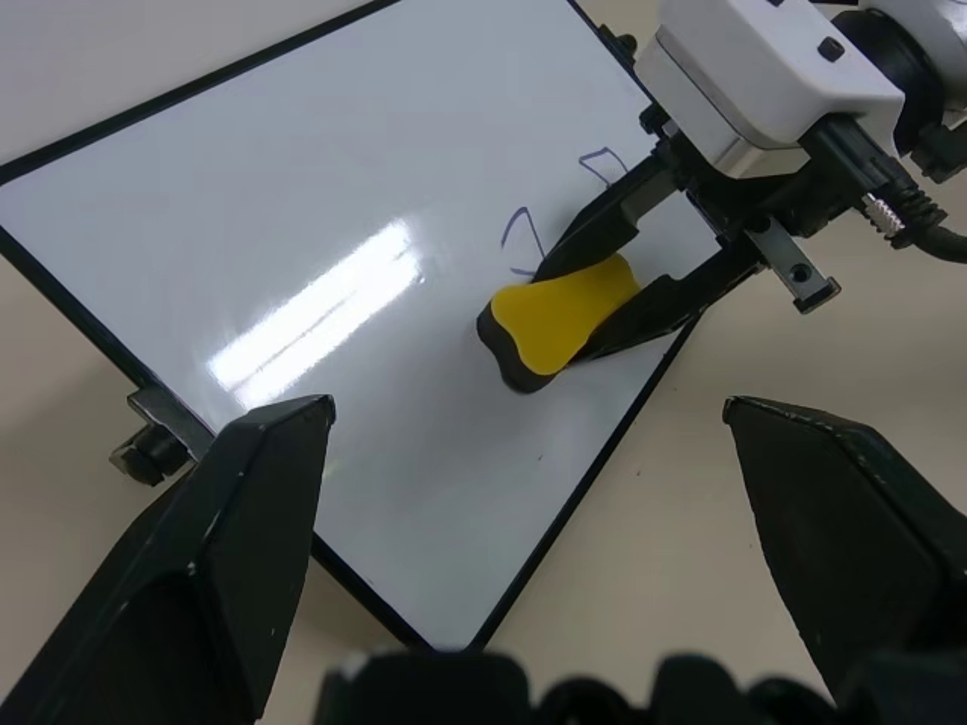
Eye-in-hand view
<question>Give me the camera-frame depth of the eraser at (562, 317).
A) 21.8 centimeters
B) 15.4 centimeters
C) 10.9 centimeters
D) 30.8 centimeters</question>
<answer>A)</answer>
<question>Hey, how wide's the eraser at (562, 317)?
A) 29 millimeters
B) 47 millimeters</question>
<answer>A)</answer>
